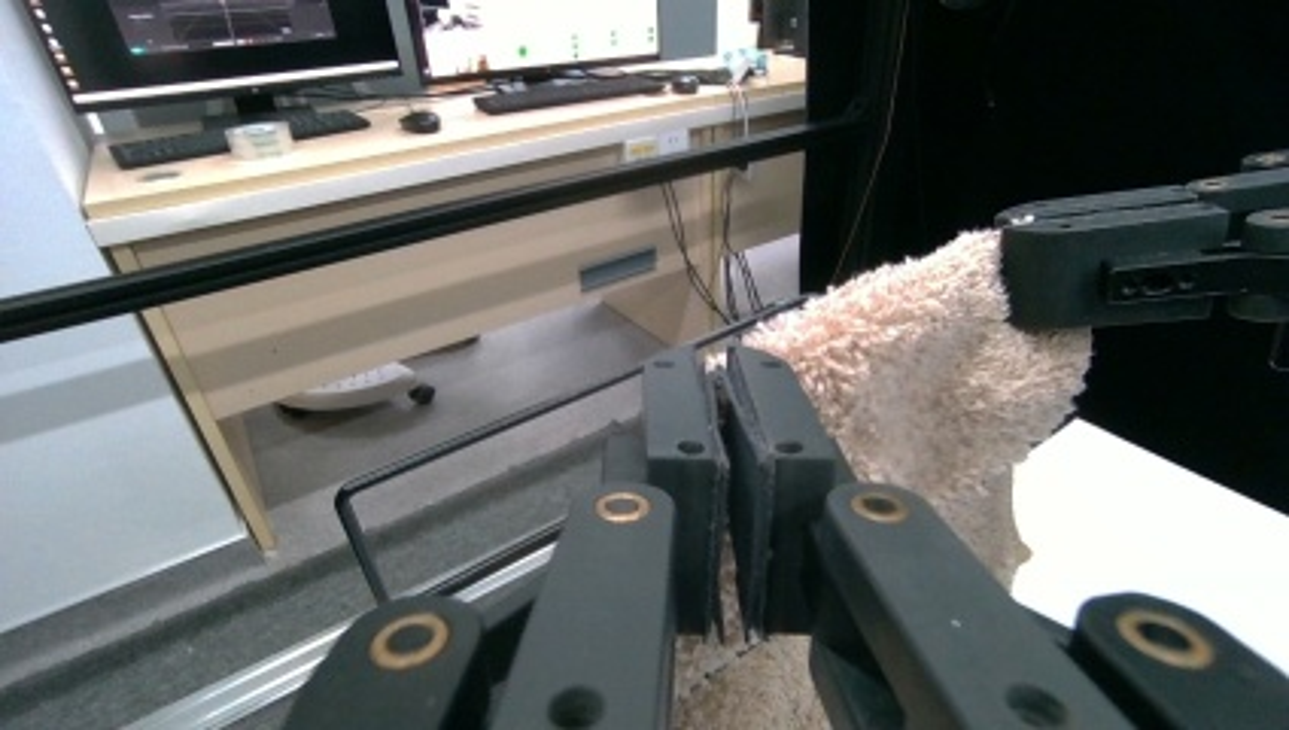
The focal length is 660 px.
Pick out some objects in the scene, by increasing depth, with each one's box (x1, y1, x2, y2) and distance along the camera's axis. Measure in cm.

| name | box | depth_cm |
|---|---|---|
| small white box | [225, 122, 292, 161] | 114.4 |
| wooden desk | [82, 58, 806, 551] | 118.8 |
| black computer monitor | [18, 0, 398, 116] | 120.9 |
| black computer mouse | [398, 110, 441, 134] | 126.2 |
| black keyboard | [109, 110, 371, 170] | 129.5 |
| black keyboard | [474, 76, 666, 116] | 154.0 |

